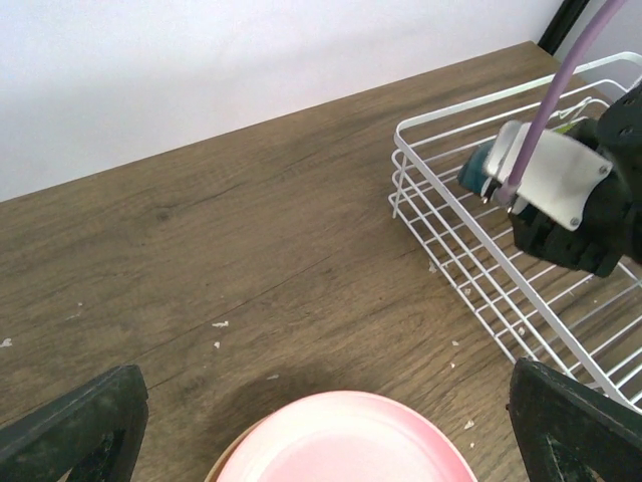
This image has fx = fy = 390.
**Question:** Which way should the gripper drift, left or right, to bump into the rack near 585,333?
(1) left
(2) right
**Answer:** (2)

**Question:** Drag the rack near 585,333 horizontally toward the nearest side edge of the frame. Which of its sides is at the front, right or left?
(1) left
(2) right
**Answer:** (2)

